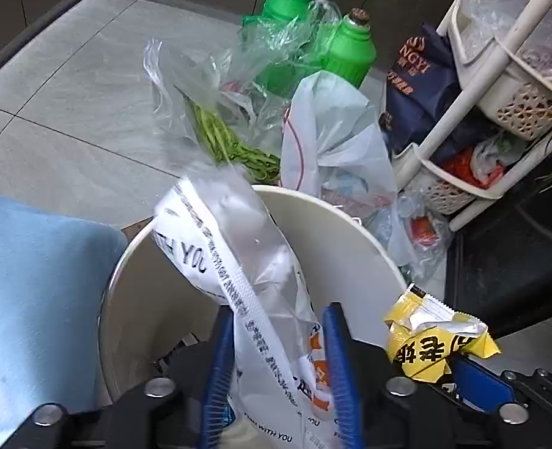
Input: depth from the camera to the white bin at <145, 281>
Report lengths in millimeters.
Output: About 234 millimeters.
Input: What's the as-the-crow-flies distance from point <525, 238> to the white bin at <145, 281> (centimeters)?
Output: About 71 centimeters.
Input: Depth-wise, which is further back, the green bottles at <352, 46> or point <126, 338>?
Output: The green bottles at <352, 46>.
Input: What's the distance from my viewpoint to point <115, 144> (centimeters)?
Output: About 79 centimeters.
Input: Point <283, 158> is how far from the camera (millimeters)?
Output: About 705 millimeters.
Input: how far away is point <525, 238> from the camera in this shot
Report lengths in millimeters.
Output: About 634 millimeters.
